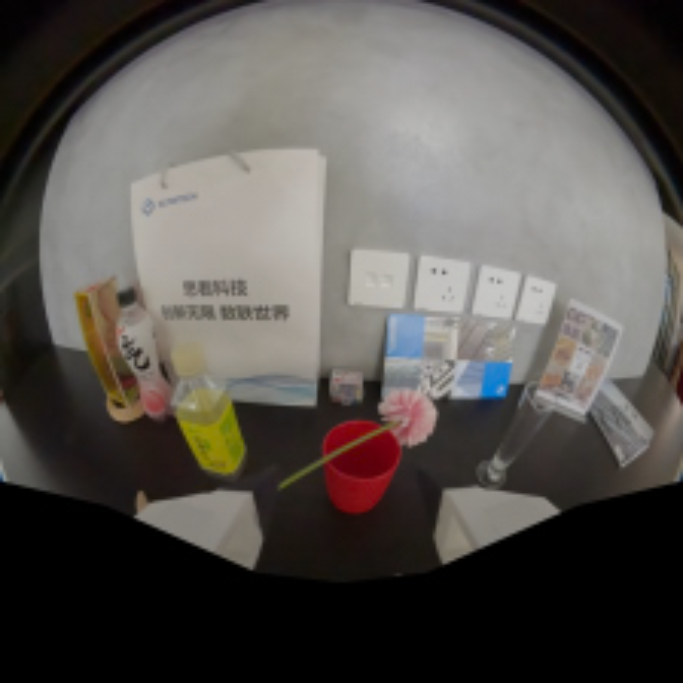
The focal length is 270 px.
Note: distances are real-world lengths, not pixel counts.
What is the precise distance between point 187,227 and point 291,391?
0.890 feet

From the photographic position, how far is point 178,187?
0.728 ft

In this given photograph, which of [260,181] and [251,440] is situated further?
[251,440]

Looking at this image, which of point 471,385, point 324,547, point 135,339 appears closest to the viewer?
point 324,547

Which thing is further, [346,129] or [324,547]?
[346,129]

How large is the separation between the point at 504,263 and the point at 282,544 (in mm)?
496

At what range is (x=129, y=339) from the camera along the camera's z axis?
0.261 metres

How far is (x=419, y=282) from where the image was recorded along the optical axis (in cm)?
38.1

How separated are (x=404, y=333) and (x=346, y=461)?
21.6 centimetres

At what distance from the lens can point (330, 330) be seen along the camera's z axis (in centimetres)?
42.8

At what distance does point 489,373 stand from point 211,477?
0.467m

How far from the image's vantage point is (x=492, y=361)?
424 millimetres

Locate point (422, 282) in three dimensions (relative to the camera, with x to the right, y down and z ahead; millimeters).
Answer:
(121, -92, 381)

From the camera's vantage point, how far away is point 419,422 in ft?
0.840

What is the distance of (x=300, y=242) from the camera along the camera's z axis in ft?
0.897

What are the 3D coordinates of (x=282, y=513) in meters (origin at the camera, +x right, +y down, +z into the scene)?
(-0.065, 0.187, 0.243)

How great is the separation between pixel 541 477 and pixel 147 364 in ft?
1.892

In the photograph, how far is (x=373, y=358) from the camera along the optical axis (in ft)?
1.481

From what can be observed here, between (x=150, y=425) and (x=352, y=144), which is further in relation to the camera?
(x=150, y=425)

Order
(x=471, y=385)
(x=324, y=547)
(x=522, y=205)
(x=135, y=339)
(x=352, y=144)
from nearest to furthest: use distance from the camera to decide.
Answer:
(x=324, y=547), (x=135, y=339), (x=352, y=144), (x=522, y=205), (x=471, y=385)

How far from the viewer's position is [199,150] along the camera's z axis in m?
0.286

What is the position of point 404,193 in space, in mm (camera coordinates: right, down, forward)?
(88, -212, 327)

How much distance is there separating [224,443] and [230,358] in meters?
0.145
